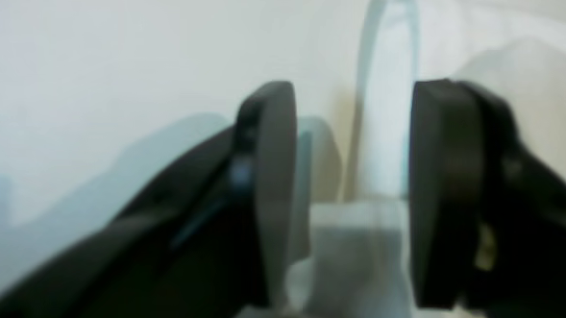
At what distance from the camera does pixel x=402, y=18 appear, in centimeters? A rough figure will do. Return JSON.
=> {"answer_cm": 15}
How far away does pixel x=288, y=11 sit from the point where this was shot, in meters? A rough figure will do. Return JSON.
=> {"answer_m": 0.15}
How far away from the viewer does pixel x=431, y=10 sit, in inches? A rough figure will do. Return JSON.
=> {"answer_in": 6}
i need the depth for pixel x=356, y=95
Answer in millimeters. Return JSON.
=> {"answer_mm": 152}
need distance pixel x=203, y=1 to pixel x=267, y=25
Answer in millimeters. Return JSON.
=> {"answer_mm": 18}
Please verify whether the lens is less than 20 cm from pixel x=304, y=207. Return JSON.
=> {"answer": true}
